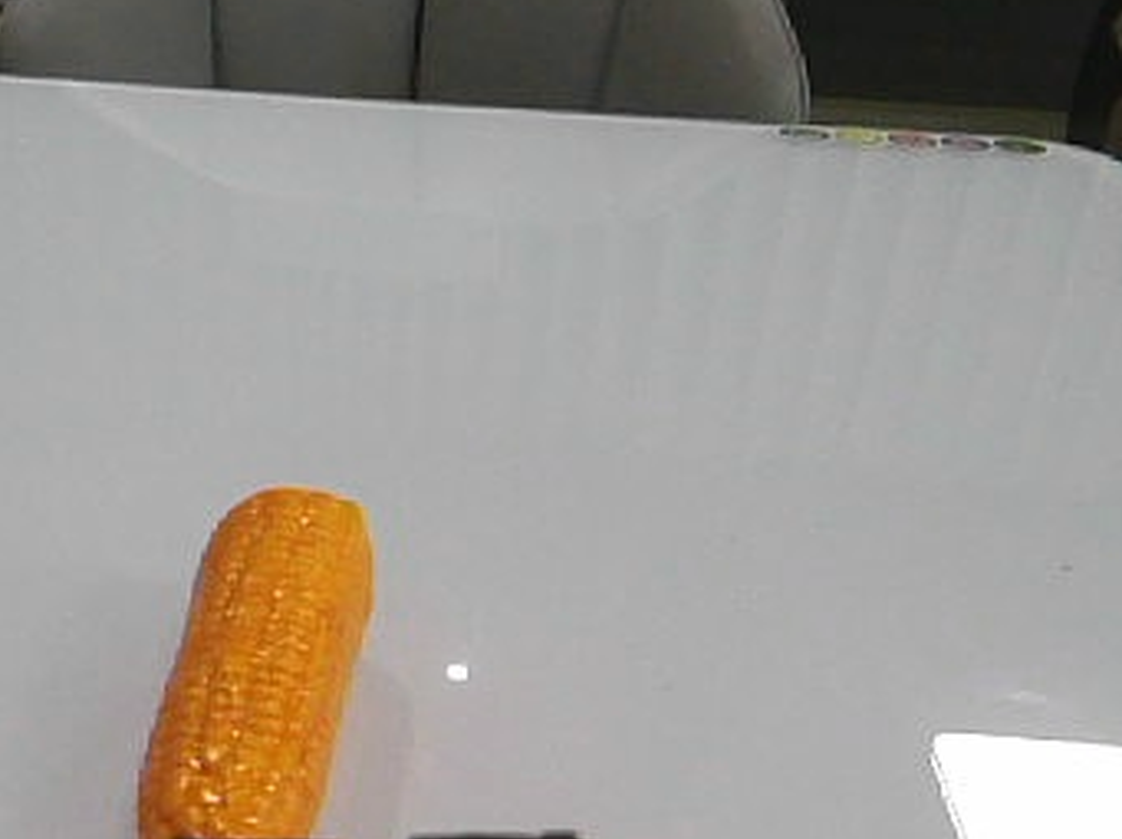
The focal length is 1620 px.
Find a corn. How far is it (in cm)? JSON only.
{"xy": [258, 669], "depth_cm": 35.0}
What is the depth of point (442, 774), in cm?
39.0
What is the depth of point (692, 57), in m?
0.932
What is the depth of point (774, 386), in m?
0.588
